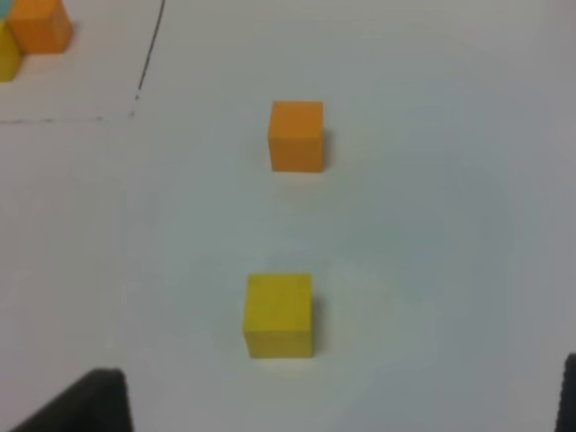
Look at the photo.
Q1. Give the horizontal offset in the image from the fingertips to the yellow cube at pixel 276,327. In cm, please. Return JSON. Count right as positive.
A1. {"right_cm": -2.1}

Q2. The orange cube at pixel 295,126: still ahead of the fingertips after they advance 60 cm in the direction they face? Return JSON.
A2. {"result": false}

Q3. By how much, and which way, is the orange cube at pixel 295,126 off to the side of the gripper? In cm, please. Return JSON. Use signs: + is right.
A3. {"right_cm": -0.9}

Q4. Report the distance the yellow cube at pixel 276,327 lies ahead of the fingertips along the gripper's heading. In cm, please. Return JSON.
A4. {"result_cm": 20.2}

